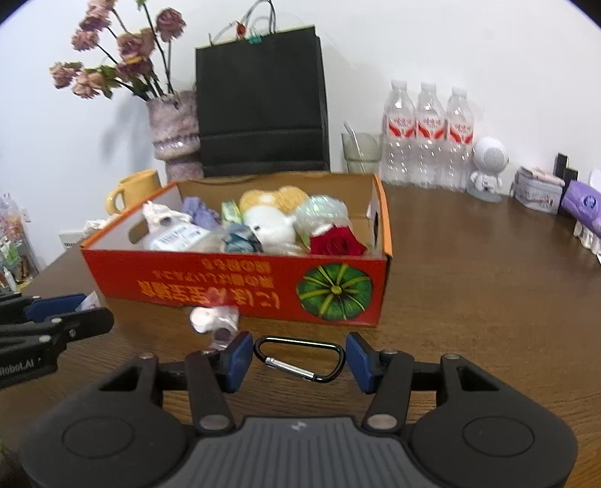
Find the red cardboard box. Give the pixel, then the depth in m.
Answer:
(237,285), 0.234 m

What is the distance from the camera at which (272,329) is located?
23.9cm

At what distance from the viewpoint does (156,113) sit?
521 millimetres

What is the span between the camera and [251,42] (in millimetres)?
440

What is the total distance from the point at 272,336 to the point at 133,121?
2.570 ft

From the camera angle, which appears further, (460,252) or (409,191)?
(409,191)

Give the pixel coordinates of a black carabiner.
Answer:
(299, 356)

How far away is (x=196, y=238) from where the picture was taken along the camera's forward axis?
30.4 centimetres

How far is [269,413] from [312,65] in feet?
1.668

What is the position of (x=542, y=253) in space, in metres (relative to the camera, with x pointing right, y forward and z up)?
(0.374, 0.323, -0.003)

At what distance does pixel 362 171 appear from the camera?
0.562m

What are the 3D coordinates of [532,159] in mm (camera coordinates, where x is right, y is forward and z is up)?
(552, 492, 220)

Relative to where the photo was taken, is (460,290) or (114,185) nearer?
(460,290)

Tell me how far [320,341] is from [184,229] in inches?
8.23

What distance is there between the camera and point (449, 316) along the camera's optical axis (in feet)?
0.776

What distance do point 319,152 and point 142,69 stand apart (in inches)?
15.81

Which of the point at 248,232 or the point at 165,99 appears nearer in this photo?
the point at 248,232

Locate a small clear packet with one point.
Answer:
(214,320)

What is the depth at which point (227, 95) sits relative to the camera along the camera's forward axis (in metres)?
0.495

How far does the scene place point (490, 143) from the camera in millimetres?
466

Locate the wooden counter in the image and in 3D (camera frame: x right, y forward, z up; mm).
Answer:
[471,301], at (176, 251, -55)
